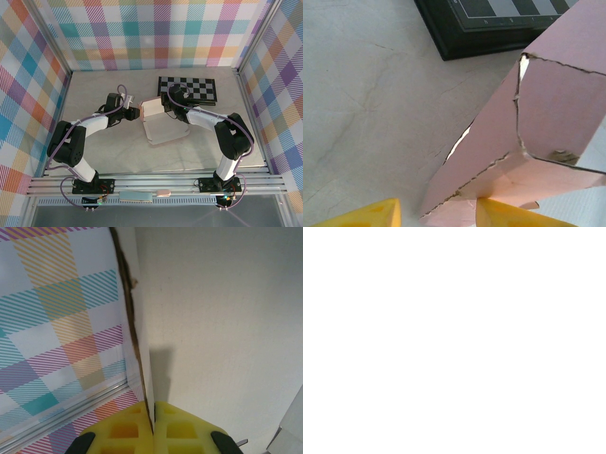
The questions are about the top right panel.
In the end effector's own frame, reaching the pale pink paper box at (548, 107) takes a move of 3.5 cm right, 4.9 cm up and 0.5 cm back.
